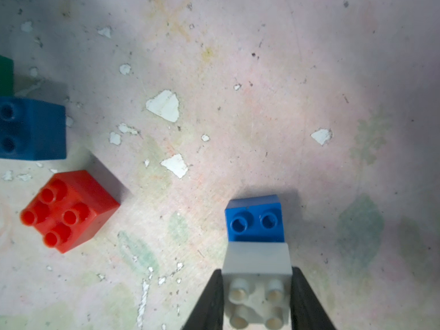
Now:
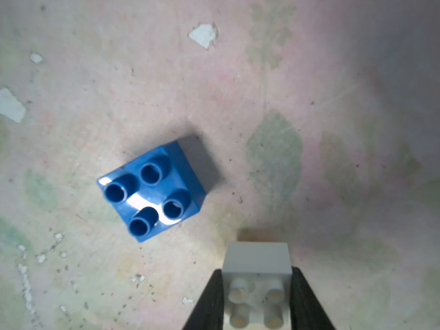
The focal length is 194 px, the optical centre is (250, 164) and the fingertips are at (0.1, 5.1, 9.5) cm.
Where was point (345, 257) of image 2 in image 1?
[410, 328]
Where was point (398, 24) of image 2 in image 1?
out of view
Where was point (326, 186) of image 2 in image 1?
[400, 261]
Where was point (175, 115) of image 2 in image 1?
[289, 187]
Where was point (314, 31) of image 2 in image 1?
[403, 142]
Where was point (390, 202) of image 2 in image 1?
out of view
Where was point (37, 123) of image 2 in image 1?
[192, 180]
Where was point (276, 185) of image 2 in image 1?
[357, 253]
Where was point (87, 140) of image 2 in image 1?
[222, 196]
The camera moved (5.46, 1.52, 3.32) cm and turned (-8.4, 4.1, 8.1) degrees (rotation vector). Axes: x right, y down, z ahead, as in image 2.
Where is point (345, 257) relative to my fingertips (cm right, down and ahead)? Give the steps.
Same point in image 1: (410, 328)
Lens distortion: small
Without the rotation = (410, 328) rotated by (8.4, -4.1, -8.1) degrees = (391, 259)
Shift in x = 391 - 345 = 46 px
Pixels from centre = 391 - 250 = 141 px
Depth = (focal length * move right - pixels from centre * move ahead) / shift = (194 * 5.46 - 141 * 3.32) / 46 = (1059.24 - 468.12) / 46 = 591.12 / 46 = 12.9 cm
Right of the camera ~ 6.3 cm
Down from the camera ~ 5.7 cm
Offset = (right, down, depth) - fingertips = (6.3, 5.7, 12.9) - (0.1, 5.1, 9.5) = (6.2, 0.6, 3.4) cm
Between the fingers? no
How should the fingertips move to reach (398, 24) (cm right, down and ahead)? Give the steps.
Same point in image 1: out of view, so can't triangulate
Estimated depth ~ 9.8 cm
Right of the camera ~ 7.5 cm
Down from the camera ~ -6.6 cm
Offset = (right, down, depth) - fingertips = (7.5, -6.6, 9.8) - (0.1, 5.1, 9.5) = (7.4, -11.7, 0.3) cm
Between the fingers? no
